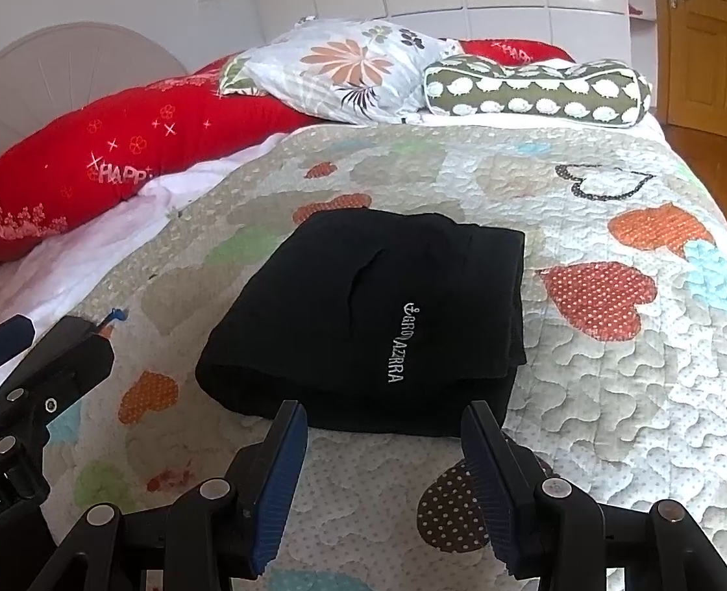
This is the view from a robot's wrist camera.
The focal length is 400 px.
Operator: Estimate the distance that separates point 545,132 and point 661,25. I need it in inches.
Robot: roughly 94.5 in
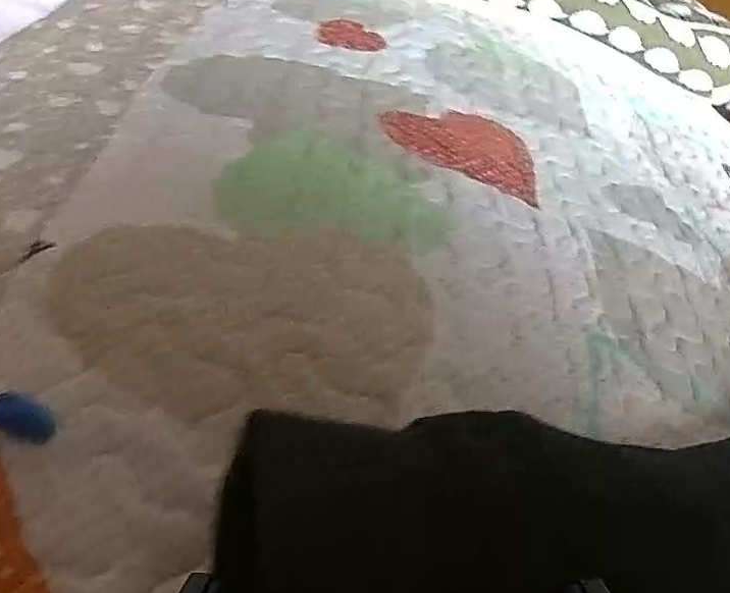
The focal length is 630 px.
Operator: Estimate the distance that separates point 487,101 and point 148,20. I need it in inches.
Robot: roughly 8.6 in
